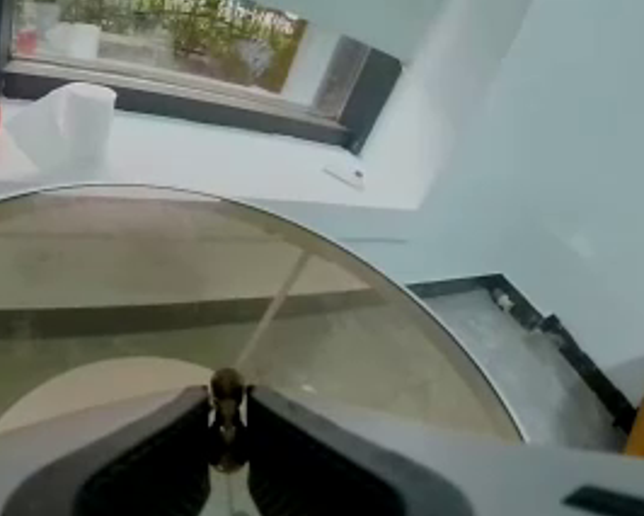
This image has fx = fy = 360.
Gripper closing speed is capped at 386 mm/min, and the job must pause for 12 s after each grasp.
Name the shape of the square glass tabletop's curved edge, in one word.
Round
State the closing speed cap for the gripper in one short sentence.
The closing speed is capped at 386 mm/min.
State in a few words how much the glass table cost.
Can't tell from the photo.
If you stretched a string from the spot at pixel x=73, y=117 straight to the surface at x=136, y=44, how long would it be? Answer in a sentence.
The 3D distance between the spot at pixel x=73, y=117 and the surface at x=136, y=44 comes to 417 mm.
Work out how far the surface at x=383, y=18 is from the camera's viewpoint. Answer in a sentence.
Relative to the camera, the surface at x=383, y=18 sits at a depth of 699 mm.
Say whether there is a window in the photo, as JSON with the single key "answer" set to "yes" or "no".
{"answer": "yes"}
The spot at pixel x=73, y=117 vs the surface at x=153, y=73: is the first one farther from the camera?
No
